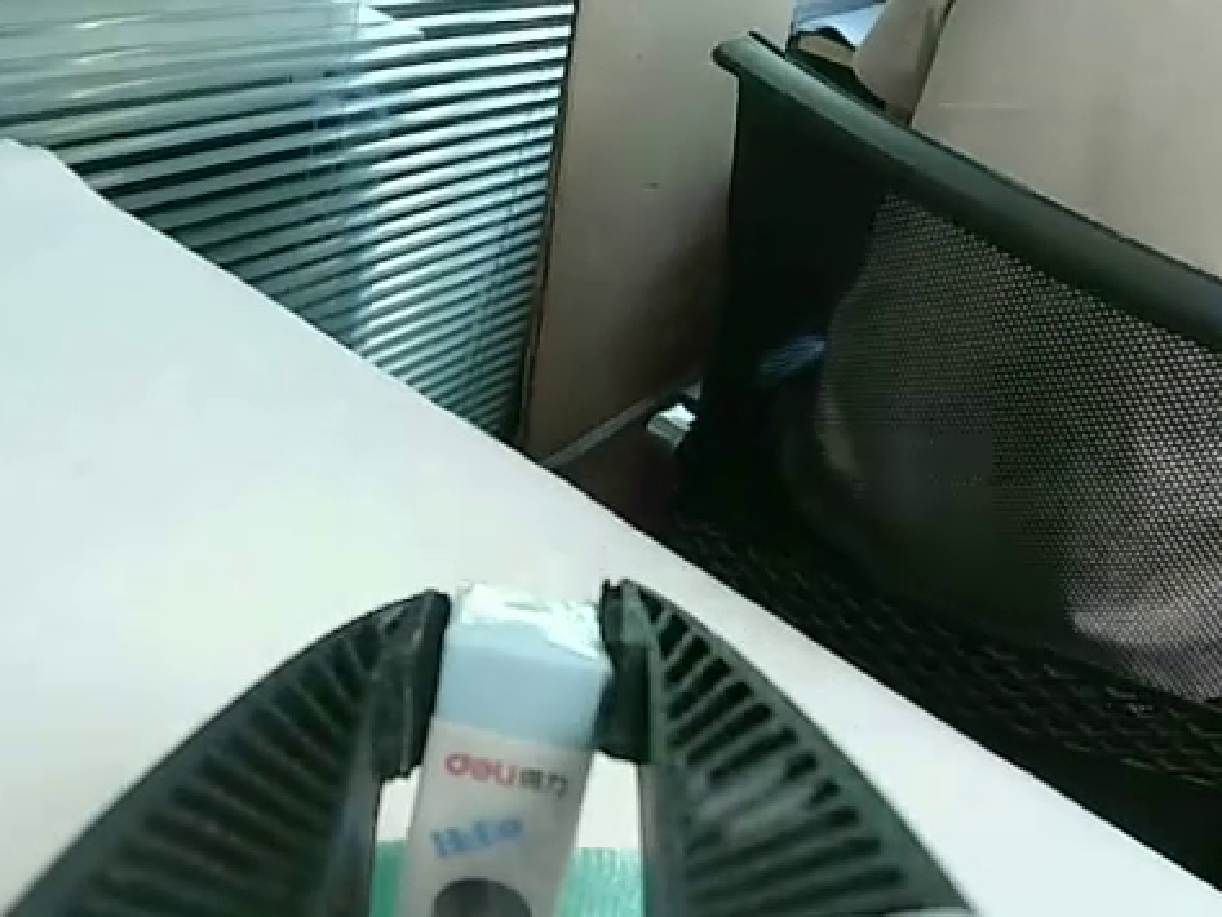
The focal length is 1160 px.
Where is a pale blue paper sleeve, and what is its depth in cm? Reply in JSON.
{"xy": [499, 838], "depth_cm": 13.0}
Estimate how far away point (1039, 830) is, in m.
0.465
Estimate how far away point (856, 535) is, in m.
0.725
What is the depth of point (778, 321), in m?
0.706
